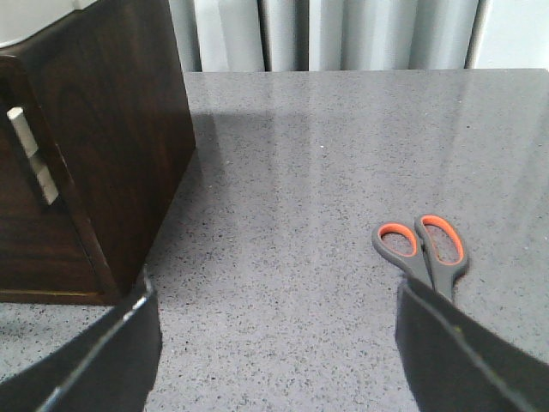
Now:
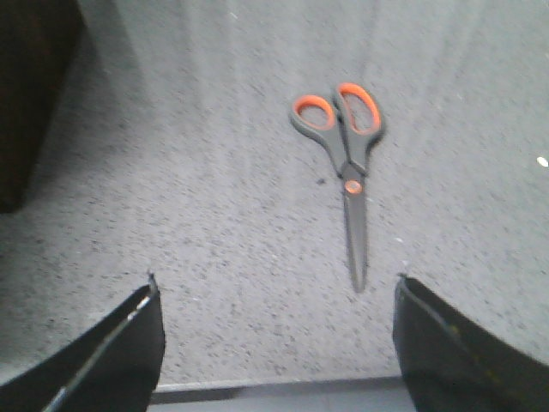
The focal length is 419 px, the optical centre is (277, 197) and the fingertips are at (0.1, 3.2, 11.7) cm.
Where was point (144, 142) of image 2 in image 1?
[238, 253]
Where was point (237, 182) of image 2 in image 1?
[321, 299]
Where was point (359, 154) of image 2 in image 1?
[445, 285]
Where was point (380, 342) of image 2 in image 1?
out of view
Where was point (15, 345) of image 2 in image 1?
out of view
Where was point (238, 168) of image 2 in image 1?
[323, 286]
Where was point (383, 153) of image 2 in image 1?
[469, 287]
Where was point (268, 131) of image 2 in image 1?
[353, 253]
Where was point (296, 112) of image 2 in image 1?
[379, 237]
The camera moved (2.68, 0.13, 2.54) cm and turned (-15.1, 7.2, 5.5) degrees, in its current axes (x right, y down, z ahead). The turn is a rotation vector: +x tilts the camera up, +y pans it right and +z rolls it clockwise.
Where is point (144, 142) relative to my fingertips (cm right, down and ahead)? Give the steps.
Same point in image 1: (238, 253)
Lens distortion: small
With the camera's turn undone = (238, 253) rotated by (15.1, -7.2, -5.5) degrees = (184, 148)
Parallax in x = 184 − 144 = 40 px
Pixels from centre = 184 − 277 = -93 px
Depth = (focal length × move right − pixels from centre × move ahead) ÷ parallax = (419 × 2.68 − (-93) × 2.54) ÷ 40 = (1122.92 − (-236.22)) ÷ 40 = 1359.14 ÷ 40 = 34.0 cm
Right of the camera = (x − centre x) × depth ÷ focal length = (144 − 277) × 34.0 ÷ 419 = -10.8 cm
Down from the camera = (y − centre y) × depth ÷ focal length = (142 − 197) × 34.0 ÷ 419 = -4.5 cm
From the fingertips = (right, down, depth) − fingertips = (-10.8, -4.5, 34.0) − (0.1, 3.2, 11.7) = (-10.9, -7.7, 22.3) cm
Between the fingers? no
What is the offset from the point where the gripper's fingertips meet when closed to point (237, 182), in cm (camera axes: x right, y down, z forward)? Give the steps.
Same point in image 1: (321, 299)
Lens distortion: small
With the camera's turn undone = (321, 299) rotated by (15.1, -7.2, -5.5) degrees = (272, 184)
Parallax in x = 272 − 237 = 35 px
Pixels from centre = 272 − 277 = -5 px
Depth = (focal length × move right − pixels from centre × move ahead) ÷ parallax = (419 × 2.68 − (-5) × 2.54) ÷ 35 = (1122.92 − (-12.7)) ÷ 35 = 1135.62 ÷ 35 = 32.4 cm
Right of the camera = (x − centre x) × depth ÷ focal length = (237 − 277) × 32.4 ÷ 419 = -3.1 cm
Down from the camera = (y − centre y) × depth ÷ focal length = (182 − 197) × 32.4 ÷ 419 = -1.2 cm
From the fingertips = (right, down, depth) − fingertips = (-3.1, -1.2, 32.4) − (0.1, 3.2, 11.7) = (-3.2, -4.4, 20.7) cm
Between the fingers? no
